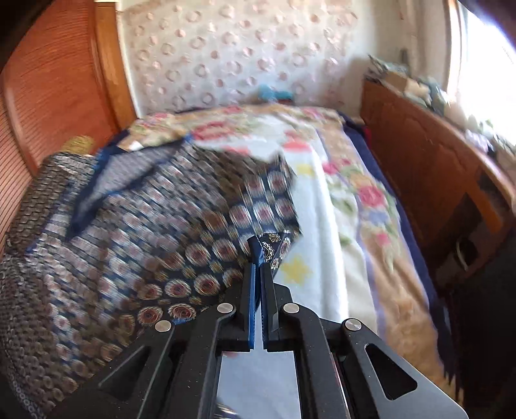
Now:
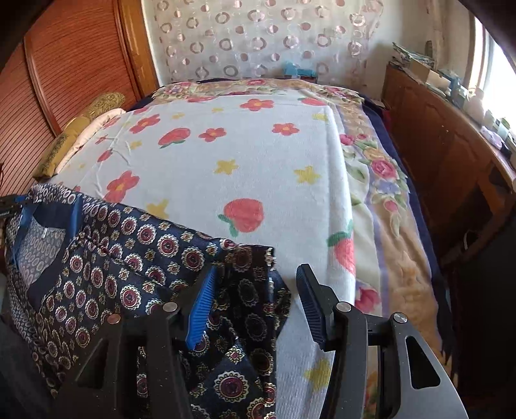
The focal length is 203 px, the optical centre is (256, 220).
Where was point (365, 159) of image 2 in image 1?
[351, 188]
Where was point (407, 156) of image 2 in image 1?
[391, 171]
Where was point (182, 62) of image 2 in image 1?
[158, 91]
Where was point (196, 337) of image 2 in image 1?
on the gripper
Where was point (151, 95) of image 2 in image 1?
[127, 128]
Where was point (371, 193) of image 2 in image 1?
[360, 227]
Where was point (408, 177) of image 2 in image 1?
[397, 200]
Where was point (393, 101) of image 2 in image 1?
[372, 115]
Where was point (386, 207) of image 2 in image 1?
[378, 240]
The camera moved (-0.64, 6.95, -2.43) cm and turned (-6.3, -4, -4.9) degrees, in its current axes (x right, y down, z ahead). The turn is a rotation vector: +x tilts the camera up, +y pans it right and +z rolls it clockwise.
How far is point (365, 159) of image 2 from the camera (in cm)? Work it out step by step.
Same point in image 1: (351, 188)
Lens distortion: too large to triangulate
Depth by eye ≈ 59.5 cm
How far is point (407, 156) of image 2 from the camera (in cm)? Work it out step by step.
Same point in image 1: (391, 171)
Lens distortion: too large to triangulate
Depth by eye ≈ 113.7 cm
